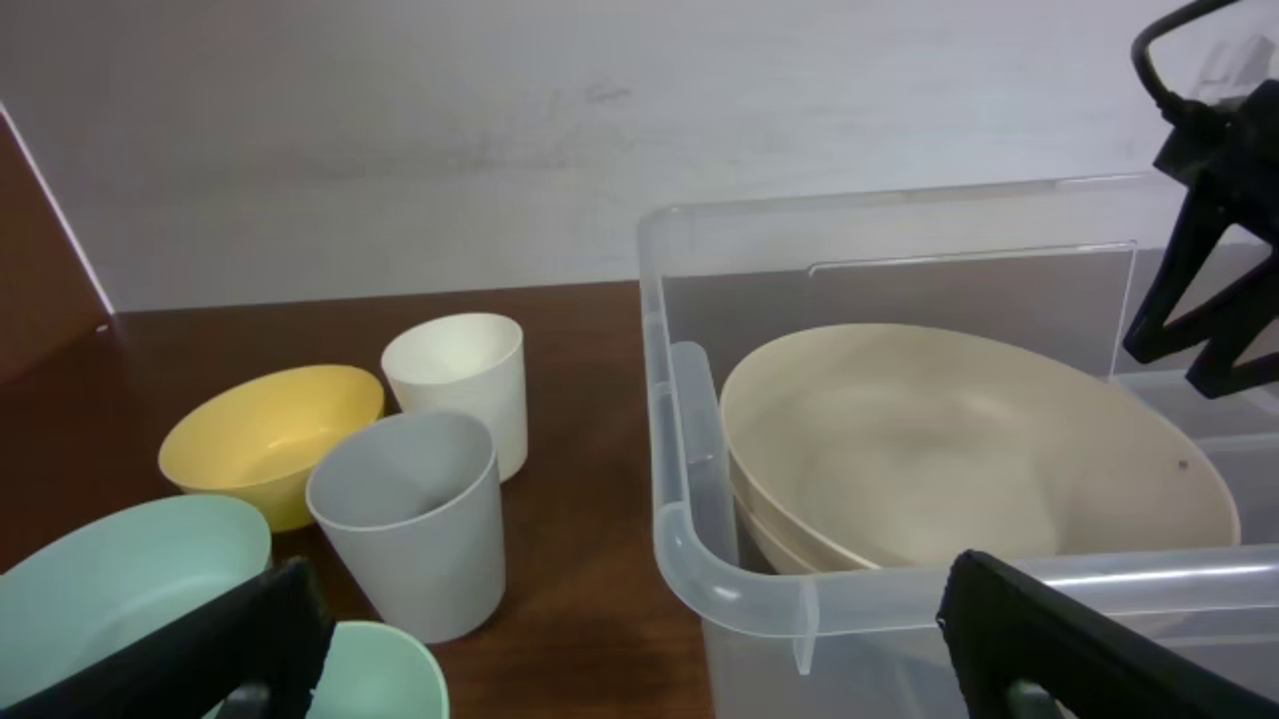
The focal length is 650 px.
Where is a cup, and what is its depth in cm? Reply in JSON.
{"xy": [402, 488], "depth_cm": 29.9}
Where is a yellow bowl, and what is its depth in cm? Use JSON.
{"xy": [242, 450], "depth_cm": 39.7}
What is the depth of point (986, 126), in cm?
55.9
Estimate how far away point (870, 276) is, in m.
0.385
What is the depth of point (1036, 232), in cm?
37.0
